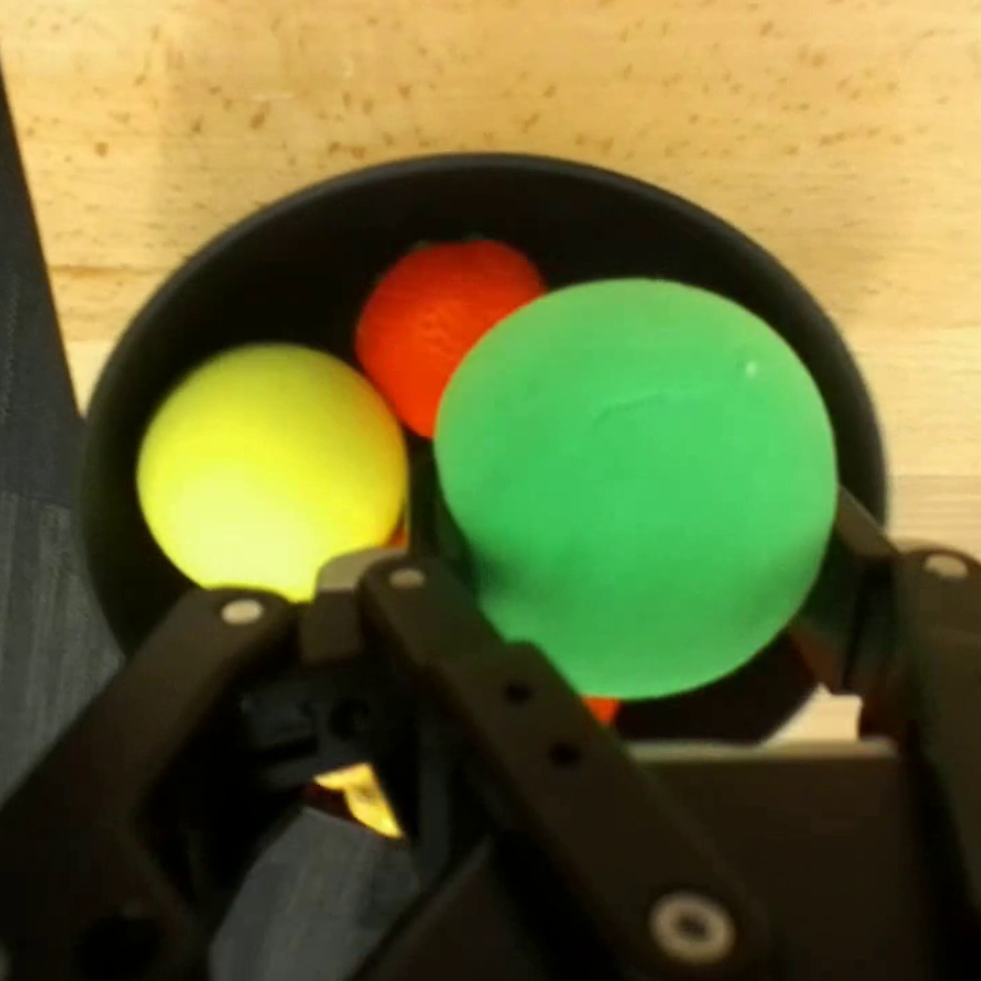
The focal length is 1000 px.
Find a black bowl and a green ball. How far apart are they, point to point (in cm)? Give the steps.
Black bowl: at (277, 281), depth ~ 22.1 cm
Green ball: at (634, 424), depth ~ 13.3 cm
Difference in the image plane ~ 7.4 cm
Depth difference = 22.1 - 13.3 = 8.8 cm
Total distance = sqrt(difference in the image plane**2 + depth difference**2) = sqrt(7.4**2 + 8.8**2) = 11.5 cm
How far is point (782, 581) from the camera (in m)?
0.137
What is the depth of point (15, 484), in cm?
128.5
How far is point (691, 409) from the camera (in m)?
0.132
